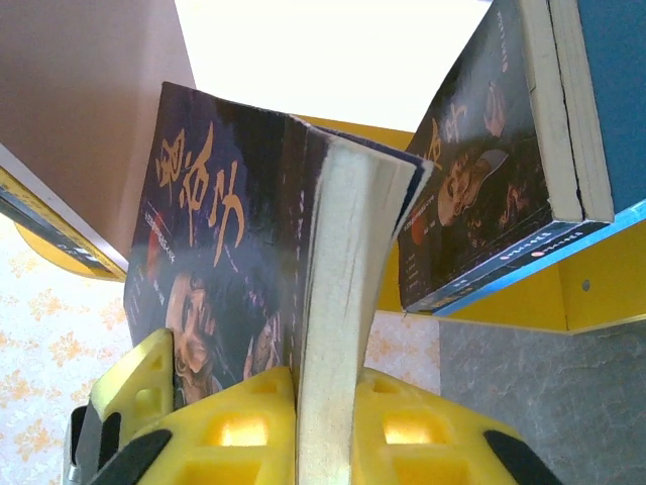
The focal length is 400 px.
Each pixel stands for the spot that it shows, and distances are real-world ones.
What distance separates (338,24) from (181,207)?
0.461 meters

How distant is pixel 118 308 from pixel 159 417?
0.658 m

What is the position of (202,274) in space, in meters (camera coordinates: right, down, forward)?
(-0.047, 0.013, 0.147)

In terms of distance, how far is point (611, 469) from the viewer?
314 millimetres

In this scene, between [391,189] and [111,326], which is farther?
[111,326]

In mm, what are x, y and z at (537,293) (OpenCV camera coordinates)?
(201, 52, 375)

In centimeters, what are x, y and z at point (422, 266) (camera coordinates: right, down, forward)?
(7.4, 2.1, 30.8)

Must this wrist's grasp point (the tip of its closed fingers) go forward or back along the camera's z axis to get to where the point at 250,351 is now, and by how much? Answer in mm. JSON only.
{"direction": "forward", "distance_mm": 19}

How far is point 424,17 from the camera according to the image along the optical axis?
1.678ft

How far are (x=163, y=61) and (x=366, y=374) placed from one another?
310 millimetres

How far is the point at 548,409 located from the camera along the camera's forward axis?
0.393 metres

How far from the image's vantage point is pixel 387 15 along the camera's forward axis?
51.5 centimetres

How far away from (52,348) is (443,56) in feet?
2.611

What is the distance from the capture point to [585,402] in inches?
13.68

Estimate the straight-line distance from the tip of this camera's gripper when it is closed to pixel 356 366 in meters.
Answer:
0.023

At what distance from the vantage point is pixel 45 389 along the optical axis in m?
0.655

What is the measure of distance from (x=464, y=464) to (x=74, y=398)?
780mm

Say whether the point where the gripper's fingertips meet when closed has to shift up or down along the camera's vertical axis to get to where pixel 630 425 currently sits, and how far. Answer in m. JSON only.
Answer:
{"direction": "down", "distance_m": 0.109}

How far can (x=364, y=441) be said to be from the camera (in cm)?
6.2

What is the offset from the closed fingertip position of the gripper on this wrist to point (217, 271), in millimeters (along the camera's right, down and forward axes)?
(-38, -24, 44)

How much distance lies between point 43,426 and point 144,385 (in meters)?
0.670

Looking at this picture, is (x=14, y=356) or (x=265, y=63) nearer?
(x=265, y=63)

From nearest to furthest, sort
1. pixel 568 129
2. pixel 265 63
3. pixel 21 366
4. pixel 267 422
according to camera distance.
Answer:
pixel 267 422 → pixel 568 129 → pixel 265 63 → pixel 21 366

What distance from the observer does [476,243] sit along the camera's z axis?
0.223m

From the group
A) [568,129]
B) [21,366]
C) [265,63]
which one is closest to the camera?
[568,129]

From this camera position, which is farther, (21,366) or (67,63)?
(21,366)

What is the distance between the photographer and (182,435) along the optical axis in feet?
0.204
